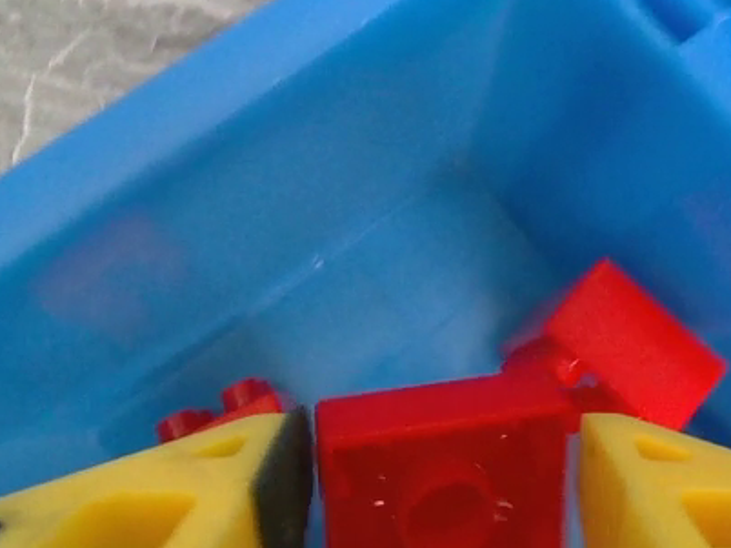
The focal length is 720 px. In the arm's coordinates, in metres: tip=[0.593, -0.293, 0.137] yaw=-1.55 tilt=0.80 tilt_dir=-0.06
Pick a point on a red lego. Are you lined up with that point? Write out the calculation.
Red lego: pixel (611, 346)
Spot straight below the gripper: (438, 453)
Offset right in the picture ≈ 0.036 m
Offset up in the picture ≈ 0.018 m
Picture right, in the arm's axes = (cos(yaw), sin(yaw)) = (cos(-1.55), sin(-1.55)) = (0.021, -1.000)
Picture up, in the arm's axes = (-sin(yaw), cos(yaw)) = (1.000, 0.021)
Move = offset right × picture right + offset up × picture up = 0.036 × (0.021, -1.000) + 0.018 × (1.000, 0.021) = (0.019, -0.036) m
Target = tip + move = (0.593, -0.293) + (0.019, -0.036) = (0.612, -0.329) m
Distance to move = √(0.019² + (-0.036)²) = 0.041 m
Lined up (within 0.02 m)? 0.041 ≥ 0.02, so no
